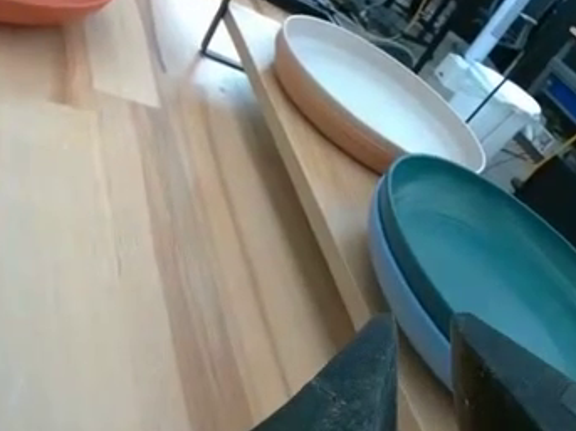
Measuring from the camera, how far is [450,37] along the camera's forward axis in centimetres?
387.3

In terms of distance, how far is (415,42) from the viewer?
3.834 meters

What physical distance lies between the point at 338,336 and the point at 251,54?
214mm

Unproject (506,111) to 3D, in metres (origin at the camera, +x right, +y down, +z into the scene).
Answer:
(1.039, -0.499, 2.477)

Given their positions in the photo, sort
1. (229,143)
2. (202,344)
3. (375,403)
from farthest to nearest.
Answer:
1. (229,143)
2. (202,344)
3. (375,403)

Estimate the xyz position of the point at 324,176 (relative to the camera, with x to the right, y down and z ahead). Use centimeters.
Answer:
(2.3, -2.2, 32.1)

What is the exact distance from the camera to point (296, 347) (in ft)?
0.898

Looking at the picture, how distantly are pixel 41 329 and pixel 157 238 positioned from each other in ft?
0.248

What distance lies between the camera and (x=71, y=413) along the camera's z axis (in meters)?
0.201

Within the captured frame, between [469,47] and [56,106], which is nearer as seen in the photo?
[56,106]

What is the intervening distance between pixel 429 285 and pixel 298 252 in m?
0.127

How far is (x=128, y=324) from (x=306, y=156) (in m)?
0.143

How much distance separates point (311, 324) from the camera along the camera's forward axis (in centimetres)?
29.1

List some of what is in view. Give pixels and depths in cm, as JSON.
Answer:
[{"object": "round cream plate", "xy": [373, 94], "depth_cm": 47.7}, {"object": "light plank worktop", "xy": [62, 270], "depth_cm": 24.3}, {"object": "narrow light wooden shelf", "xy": [293, 170], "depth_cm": 32.0}, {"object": "round dark teal matte plate", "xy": [526, 297], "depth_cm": 33.1}]

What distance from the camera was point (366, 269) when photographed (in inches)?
10.75

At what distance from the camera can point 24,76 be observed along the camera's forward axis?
1.063 feet

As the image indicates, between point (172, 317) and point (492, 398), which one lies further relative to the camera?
point (172, 317)

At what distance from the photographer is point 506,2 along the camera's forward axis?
369.2cm
